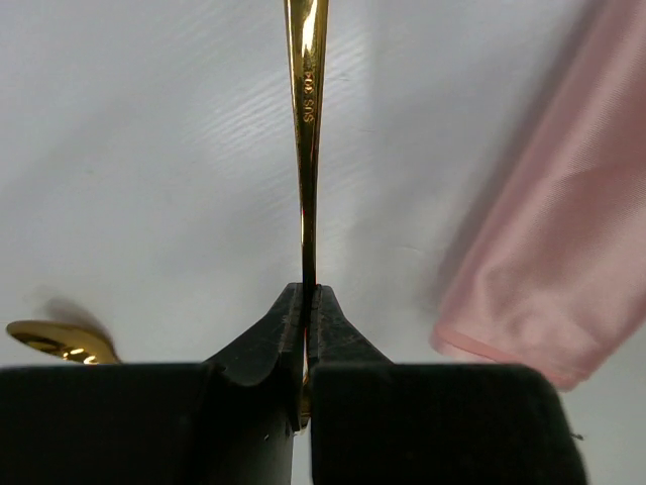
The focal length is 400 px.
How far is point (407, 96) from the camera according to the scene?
0.17 meters

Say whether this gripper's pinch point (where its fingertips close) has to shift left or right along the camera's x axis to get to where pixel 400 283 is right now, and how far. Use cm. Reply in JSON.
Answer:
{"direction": "right", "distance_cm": 4.5}

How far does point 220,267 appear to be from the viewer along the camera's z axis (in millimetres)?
233

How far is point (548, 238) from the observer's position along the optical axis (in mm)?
182

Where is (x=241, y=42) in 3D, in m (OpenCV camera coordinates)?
(-0.037, -0.091, 0.173)

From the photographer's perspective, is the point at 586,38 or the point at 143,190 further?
the point at 143,190

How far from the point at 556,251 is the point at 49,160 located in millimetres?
273

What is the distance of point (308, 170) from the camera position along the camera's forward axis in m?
0.11

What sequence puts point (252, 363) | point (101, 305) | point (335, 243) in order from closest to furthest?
point (252, 363) < point (335, 243) < point (101, 305)

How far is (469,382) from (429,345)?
0.20m

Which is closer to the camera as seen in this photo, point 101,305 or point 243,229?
point 243,229

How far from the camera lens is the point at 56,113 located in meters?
0.21

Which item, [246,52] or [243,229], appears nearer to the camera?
[246,52]

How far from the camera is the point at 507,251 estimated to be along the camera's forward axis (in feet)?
0.62

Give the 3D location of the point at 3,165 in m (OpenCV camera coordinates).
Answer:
(-0.192, -0.049, 0.232)

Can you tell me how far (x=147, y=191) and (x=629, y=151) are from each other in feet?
0.76

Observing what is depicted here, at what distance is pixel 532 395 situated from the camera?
33 mm

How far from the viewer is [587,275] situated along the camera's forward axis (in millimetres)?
180

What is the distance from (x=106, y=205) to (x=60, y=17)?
95 millimetres

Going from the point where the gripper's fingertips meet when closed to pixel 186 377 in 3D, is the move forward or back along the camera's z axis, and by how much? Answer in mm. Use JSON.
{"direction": "back", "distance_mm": 116}

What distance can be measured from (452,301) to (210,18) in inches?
7.01

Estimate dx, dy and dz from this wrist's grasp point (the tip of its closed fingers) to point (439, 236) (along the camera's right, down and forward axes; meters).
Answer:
(0.062, -0.022, 0.045)

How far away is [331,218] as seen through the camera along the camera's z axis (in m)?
0.20

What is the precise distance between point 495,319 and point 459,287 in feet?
0.09

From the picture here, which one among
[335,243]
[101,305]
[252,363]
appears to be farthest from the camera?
[101,305]

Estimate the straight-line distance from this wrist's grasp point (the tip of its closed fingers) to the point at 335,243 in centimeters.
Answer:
6.3

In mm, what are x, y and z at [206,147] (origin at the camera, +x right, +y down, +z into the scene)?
(-60, -51, 199)
